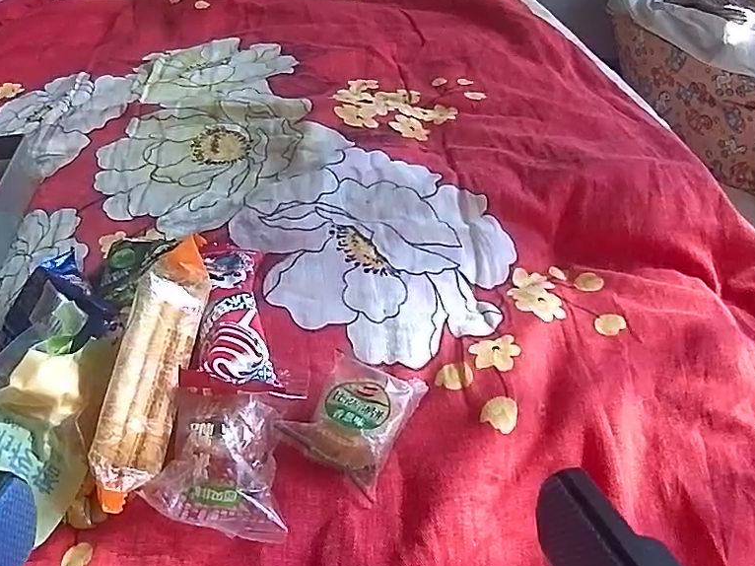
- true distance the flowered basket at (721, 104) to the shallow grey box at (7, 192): 134 cm.
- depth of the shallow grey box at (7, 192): 35 cm.
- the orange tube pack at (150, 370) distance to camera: 21 cm.
